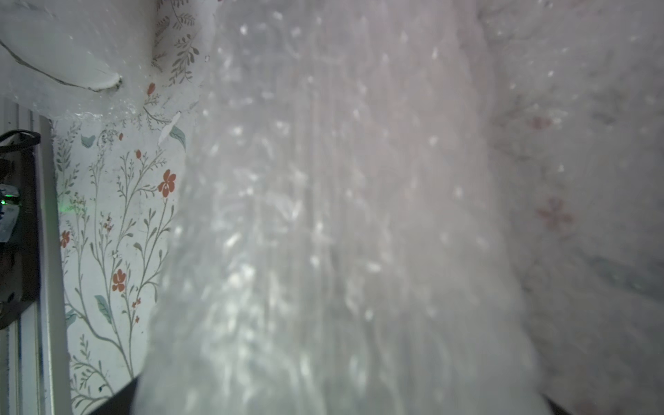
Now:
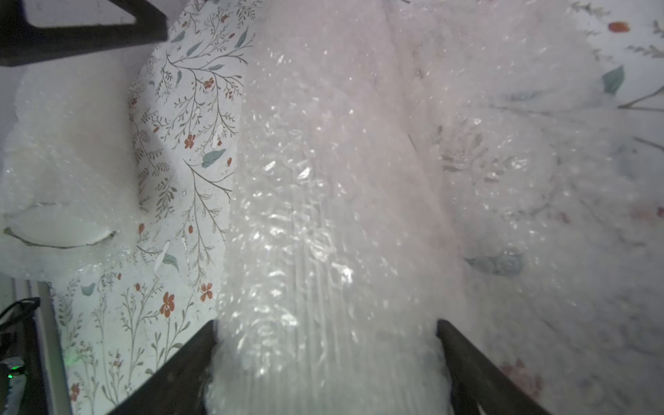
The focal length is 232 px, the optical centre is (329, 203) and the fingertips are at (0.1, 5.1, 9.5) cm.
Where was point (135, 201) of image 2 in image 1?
[147, 50]
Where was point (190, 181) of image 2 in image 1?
[215, 44]
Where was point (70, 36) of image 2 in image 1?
out of view
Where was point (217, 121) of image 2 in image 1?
out of view
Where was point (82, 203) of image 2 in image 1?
[76, 18]
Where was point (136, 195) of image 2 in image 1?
[149, 44]
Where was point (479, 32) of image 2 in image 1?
out of view
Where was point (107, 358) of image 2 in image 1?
[98, 218]
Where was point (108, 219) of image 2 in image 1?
[110, 55]
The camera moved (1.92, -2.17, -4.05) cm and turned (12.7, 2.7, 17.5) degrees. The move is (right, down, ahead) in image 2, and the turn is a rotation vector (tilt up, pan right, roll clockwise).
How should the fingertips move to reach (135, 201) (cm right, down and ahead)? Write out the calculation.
In image 1: (147, 50)
Lens distortion: small, but non-square pixels can throw off triangulation
Estimated depth: about 24.5 cm
Right of the camera = (x - centre x) * depth / focal length = (135 - 329) * 24.5 / 232 = -20.5 cm
Down from the camera = (y - centre y) * depth / focal length = (201 - 203) * 24.5 / 232 = -0.2 cm
Offset = (right, down, depth) - fingertips = (-20.5, -0.2, 24.5) - (0.1, 5.1, 9.5) = (-20.6, -5.3, 15.0) cm
Between the fingers? no
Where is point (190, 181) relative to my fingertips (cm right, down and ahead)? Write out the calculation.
In image 1: (215, 44)
Lens distortion: small, but non-square pixels can throw off triangulation
Estimated depth: about 25.0 cm
Right of the camera = (x - centre x) * depth / focal length = (190 - 329) * 25.0 / 232 = -15.0 cm
Down from the camera = (y - centre y) * depth / focal length = (181 - 203) * 25.0 / 232 = -2.4 cm
Offset = (right, down, depth) - fingertips = (-15.0, -2.4, 25.0) - (0.1, 5.1, 9.5) = (-15.1, -7.5, 15.5) cm
Between the fingers? no
